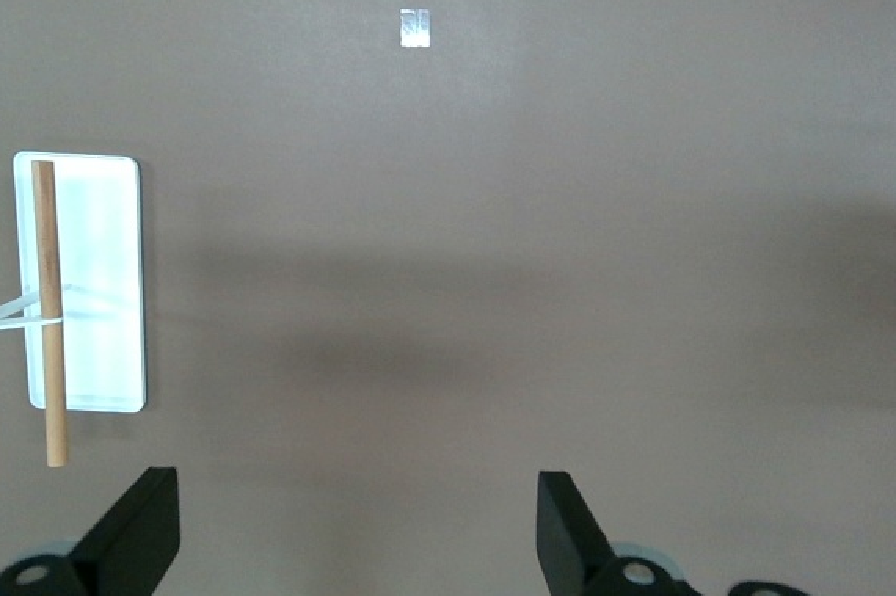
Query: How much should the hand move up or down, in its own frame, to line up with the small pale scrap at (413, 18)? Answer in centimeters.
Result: Go 23.0 centimeters up.
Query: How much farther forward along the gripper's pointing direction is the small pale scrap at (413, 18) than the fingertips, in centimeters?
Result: 37.2 centimeters in the pointing direction.
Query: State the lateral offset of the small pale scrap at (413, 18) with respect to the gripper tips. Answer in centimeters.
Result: That's 2.2 centimeters to the right.
